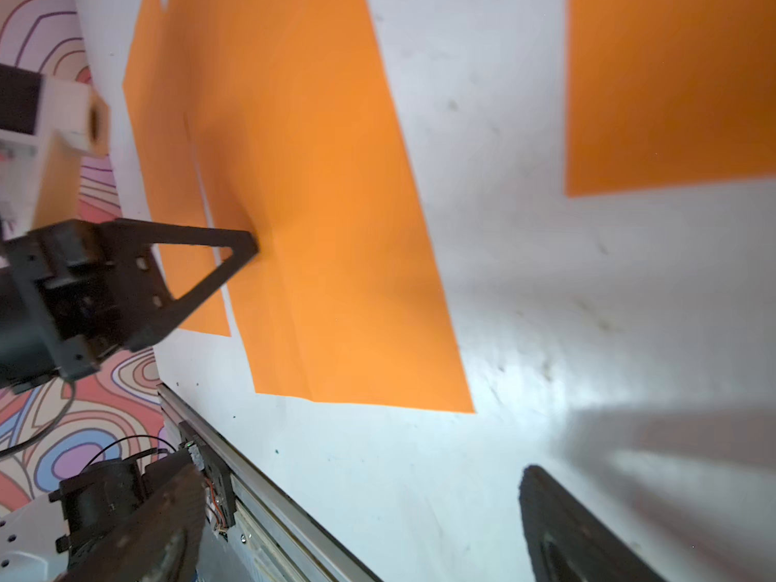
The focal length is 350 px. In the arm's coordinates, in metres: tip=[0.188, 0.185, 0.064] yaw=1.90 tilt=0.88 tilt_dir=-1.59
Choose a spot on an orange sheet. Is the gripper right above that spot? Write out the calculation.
Orange sheet: pixel (722, 79)
Where the gripper would land: (475, 416)
Offset right in the picture ≈ 0.051 m
Offset up in the picture ≈ 0.094 m
Picture right, in the arm's axes = (cos(yaw), sin(yaw)) = (cos(1.90), sin(1.90)) = (-0.323, 0.946)
Picture up, in the arm's axes = (-sin(yaw), cos(yaw)) = (-0.946, -0.323)
Move = offset right · picture right + offset up · picture up = 0.051 · (-0.323, 0.946) + 0.094 · (-0.946, -0.323) = (-0.105, 0.018) m
New position = tip + move = (0.188, 0.185) + (-0.105, 0.018) = (0.083, 0.203) m
Distance to move = √((-0.105)² + 0.018²) = 0.107 m
Lined up (within 0.02 m)? 0.107 ≥ 0.02, so no
